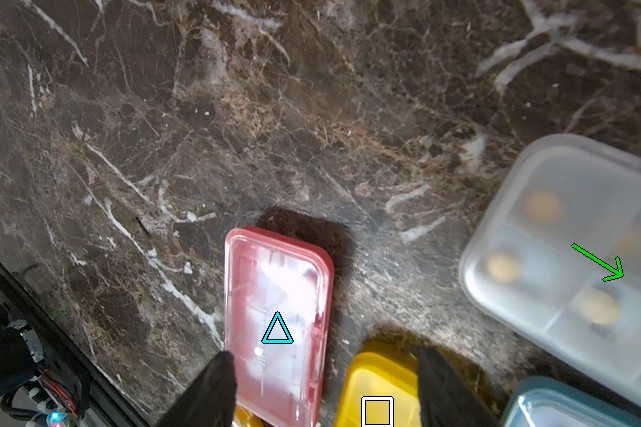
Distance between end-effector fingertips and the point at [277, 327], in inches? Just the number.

3.1

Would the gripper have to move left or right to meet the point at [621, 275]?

right

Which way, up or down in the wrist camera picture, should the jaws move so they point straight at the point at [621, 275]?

up

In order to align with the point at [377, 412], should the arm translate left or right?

right

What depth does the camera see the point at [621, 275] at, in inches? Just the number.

4.0

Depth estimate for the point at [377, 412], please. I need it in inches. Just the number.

6.0

